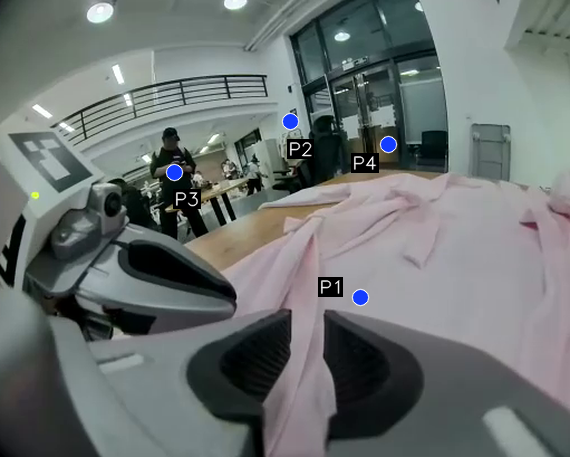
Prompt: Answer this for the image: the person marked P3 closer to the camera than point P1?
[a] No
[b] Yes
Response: a

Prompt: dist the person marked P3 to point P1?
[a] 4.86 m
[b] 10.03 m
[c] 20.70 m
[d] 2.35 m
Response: d

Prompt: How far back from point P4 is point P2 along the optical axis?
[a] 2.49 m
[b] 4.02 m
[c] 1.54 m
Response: c

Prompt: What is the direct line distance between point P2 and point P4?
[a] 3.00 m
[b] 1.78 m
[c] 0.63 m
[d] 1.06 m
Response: a

